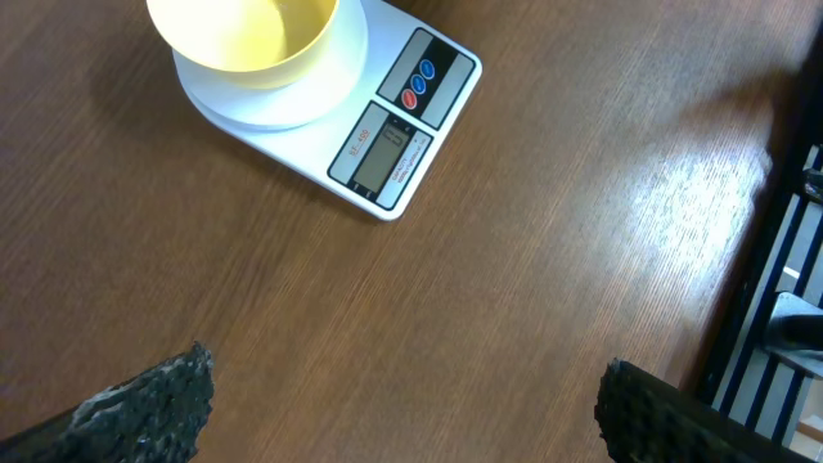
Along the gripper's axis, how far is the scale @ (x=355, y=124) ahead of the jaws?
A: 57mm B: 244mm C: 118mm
B
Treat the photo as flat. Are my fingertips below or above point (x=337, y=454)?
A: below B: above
B
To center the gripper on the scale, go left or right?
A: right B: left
B
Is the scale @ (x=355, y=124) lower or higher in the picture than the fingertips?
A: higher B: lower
A
